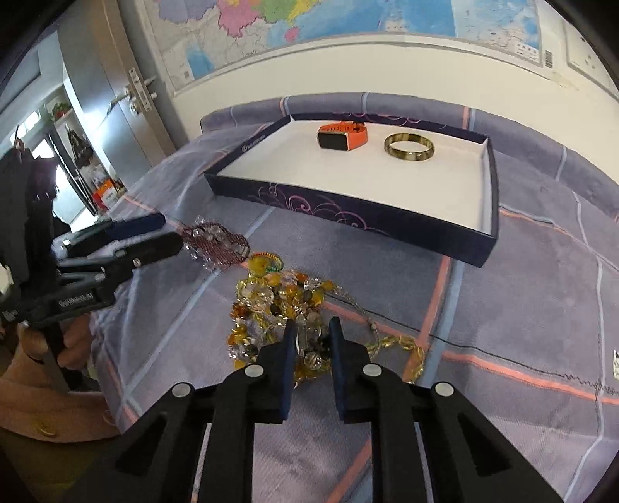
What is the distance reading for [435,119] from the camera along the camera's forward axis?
0.865ft

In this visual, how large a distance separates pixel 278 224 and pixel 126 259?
0.129 meters

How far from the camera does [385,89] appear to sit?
0.289 metres

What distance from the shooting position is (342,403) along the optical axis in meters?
0.065

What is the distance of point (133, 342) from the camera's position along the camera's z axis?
15.9cm

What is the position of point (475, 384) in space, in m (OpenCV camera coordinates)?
(0.090, 0.064, 0.095)

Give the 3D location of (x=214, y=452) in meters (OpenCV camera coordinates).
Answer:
(-0.024, 0.045, 0.041)

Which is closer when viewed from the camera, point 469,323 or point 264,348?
point 264,348

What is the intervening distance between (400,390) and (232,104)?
25.41 inches

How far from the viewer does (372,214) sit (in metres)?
0.161

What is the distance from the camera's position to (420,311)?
13.2cm

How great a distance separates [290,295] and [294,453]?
0.303 feet

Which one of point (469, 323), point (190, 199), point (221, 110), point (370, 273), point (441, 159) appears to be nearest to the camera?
point (469, 323)

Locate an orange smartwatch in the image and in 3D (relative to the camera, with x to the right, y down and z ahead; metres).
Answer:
[342, 135], at (0.038, -0.155, 0.246)

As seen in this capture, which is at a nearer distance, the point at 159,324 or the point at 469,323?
the point at 469,323

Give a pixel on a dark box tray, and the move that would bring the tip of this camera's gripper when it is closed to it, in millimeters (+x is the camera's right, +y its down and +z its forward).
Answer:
[348,218], offset (28, -75, 51)

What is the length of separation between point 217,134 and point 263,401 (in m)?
0.530

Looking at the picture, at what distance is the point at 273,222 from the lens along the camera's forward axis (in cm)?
20.9

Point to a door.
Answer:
(115,96)

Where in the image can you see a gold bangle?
(409, 147)

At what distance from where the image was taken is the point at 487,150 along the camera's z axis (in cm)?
19.0
